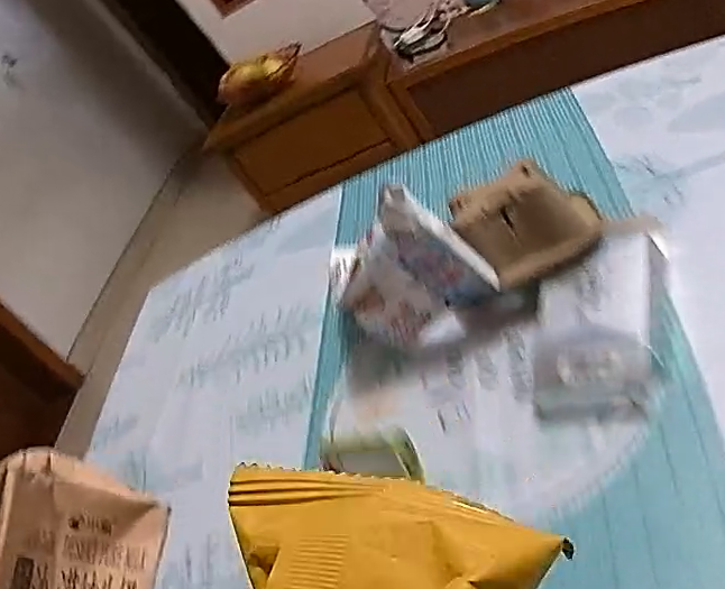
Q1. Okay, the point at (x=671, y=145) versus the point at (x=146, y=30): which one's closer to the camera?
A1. the point at (x=671, y=145)

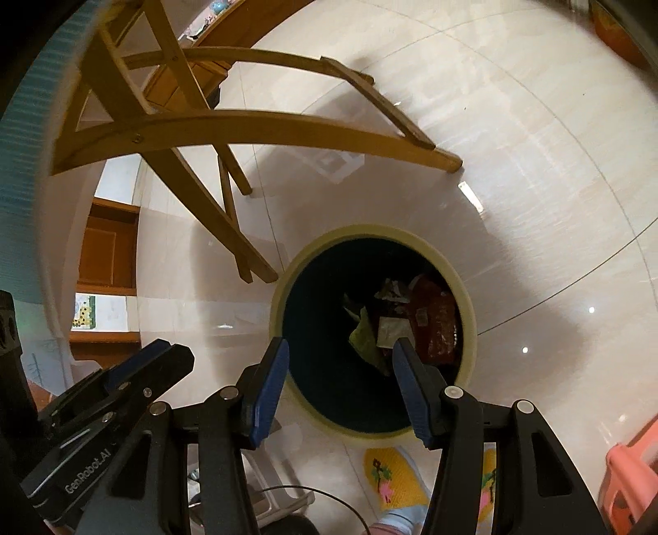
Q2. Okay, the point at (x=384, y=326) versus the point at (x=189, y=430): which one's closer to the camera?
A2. the point at (x=189, y=430)

